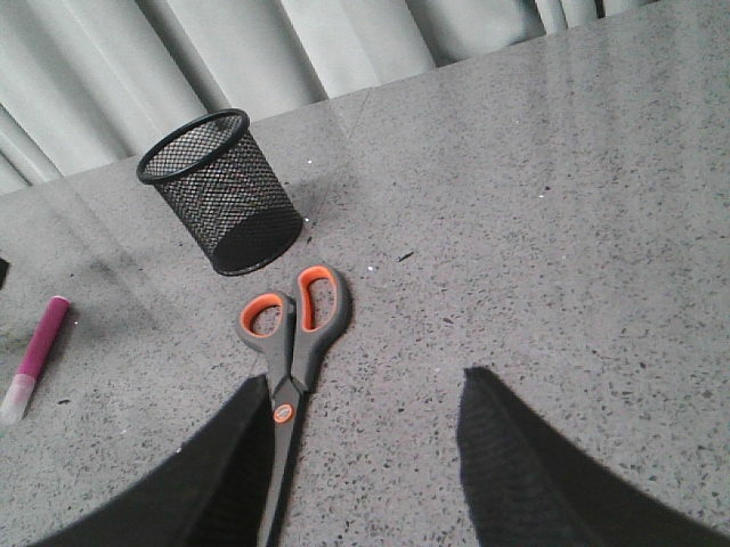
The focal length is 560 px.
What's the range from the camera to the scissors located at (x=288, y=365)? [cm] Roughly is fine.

Around 33 centimeters.

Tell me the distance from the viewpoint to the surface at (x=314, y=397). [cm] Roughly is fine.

Around 31 centimeters.

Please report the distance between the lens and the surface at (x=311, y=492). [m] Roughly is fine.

Around 0.26 meters.

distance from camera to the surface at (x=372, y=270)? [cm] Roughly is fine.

Around 38 centimeters.

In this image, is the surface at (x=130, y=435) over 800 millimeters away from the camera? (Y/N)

N.

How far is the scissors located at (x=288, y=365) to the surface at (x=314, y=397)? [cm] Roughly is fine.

Around 3 centimeters.

